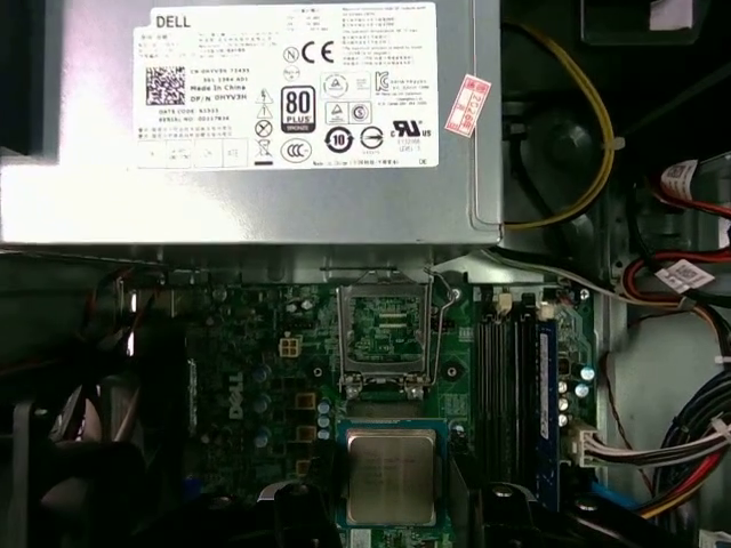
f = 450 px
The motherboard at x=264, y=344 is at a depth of 0.254 meters.
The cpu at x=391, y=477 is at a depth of 0.148 meters.
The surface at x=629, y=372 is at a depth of 0.262 meters.
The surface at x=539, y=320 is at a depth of 0.237 meters.
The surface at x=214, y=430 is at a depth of 0.253 meters.
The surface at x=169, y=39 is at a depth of 0.114 meters.
